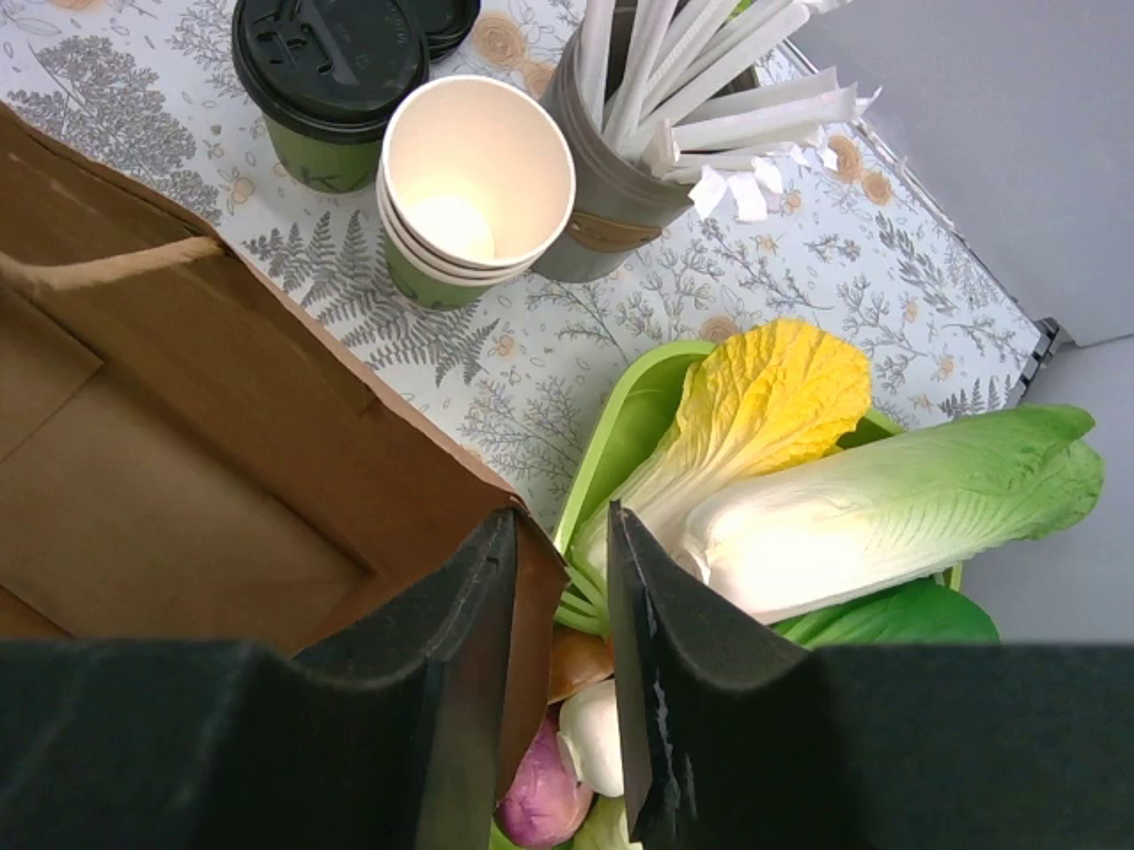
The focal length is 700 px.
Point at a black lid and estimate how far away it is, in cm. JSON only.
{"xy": [328, 66], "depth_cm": 32.0}
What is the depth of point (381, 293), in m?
0.435
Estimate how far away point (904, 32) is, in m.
0.520
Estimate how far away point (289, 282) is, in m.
0.417
